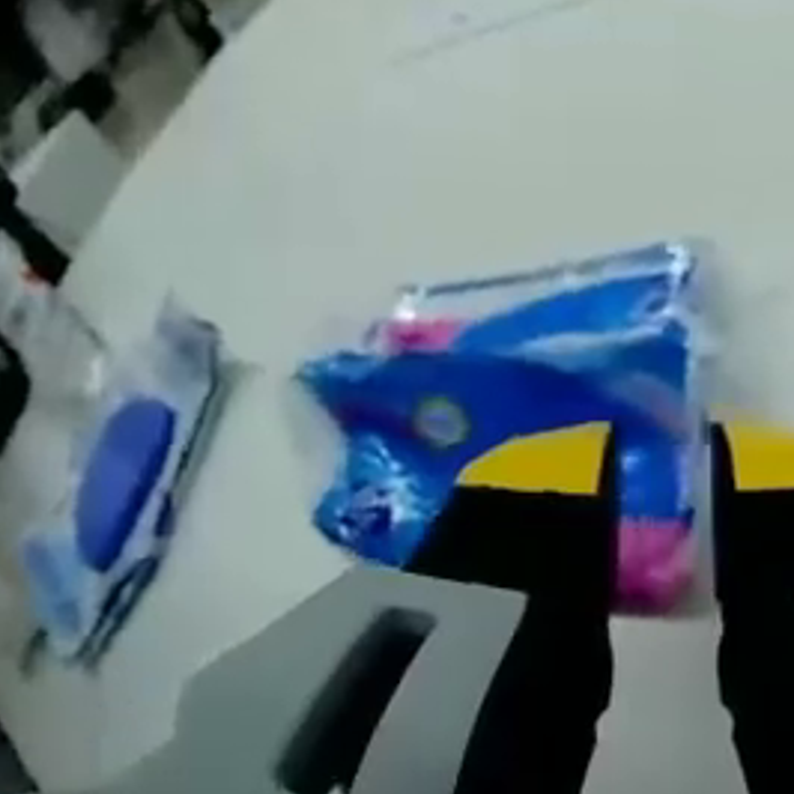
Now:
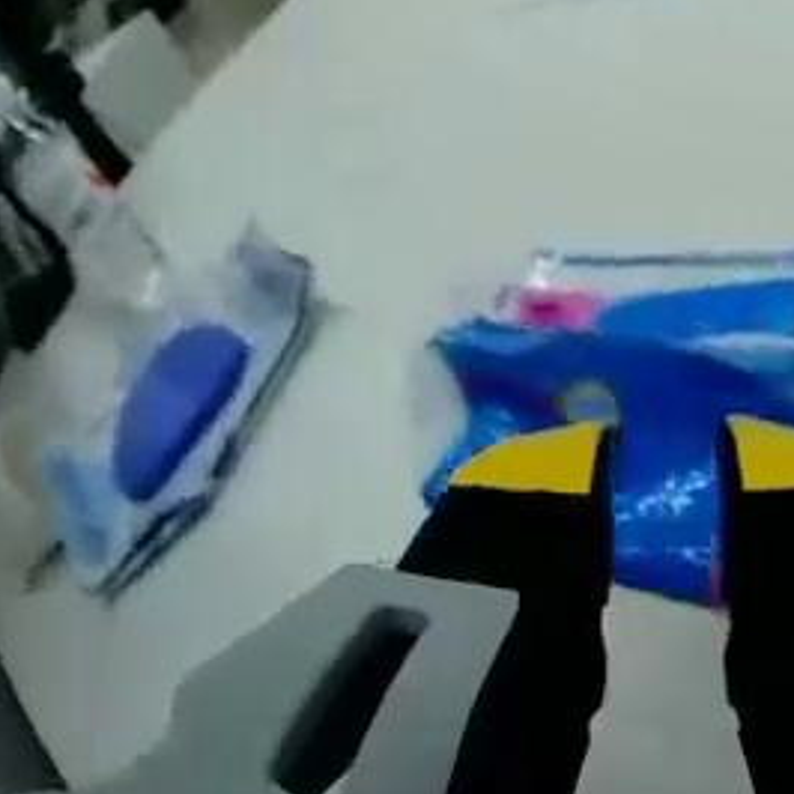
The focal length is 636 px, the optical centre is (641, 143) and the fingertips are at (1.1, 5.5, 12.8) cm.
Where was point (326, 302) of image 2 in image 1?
[238, 363]
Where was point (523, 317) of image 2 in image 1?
[390, 348]
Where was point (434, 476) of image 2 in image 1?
[326, 505]
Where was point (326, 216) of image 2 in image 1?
[237, 279]
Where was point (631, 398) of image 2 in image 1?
[477, 410]
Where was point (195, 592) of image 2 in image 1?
[158, 644]
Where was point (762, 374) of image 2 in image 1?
[586, 373]
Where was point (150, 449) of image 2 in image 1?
[105, 520]
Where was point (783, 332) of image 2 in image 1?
[607, 330]
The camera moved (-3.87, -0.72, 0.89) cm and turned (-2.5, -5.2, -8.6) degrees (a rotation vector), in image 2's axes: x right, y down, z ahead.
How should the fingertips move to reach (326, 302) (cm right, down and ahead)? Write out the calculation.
Same point in image 1: (238, 363)
Lens distortion: too large to triangulate
Estimated depth ≈ 26.0 cm
Right of the camera ≈ -14.5 cm
Down from the camera ≈ 7.4 cm
From the fingertips = (right, down, depth) − fingertips = (-14.5, 7.4, 26.0) − (1.1, 5.5, 12.8) = (-15.6, 1.9, 13.2) cm
Would the fingertips close on that exact spot? no
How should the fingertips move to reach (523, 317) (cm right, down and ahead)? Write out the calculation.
Same point in image 1: (390, 348)
Lens distortion: too large to triangulate
Estimated depth ≈ 20.8 cm
Right of the camera ≈ -4.0 cm
Down from the camera ≈ 6.0 cm
From the fingertips = (right, down, depth) − fingertips = (-4.0, 6.0, 20.8) − (1.1, 5.5, 12.8) = (-5.1, 0.5, 8.0) cm
Would the fingertips close on that exact spot? no
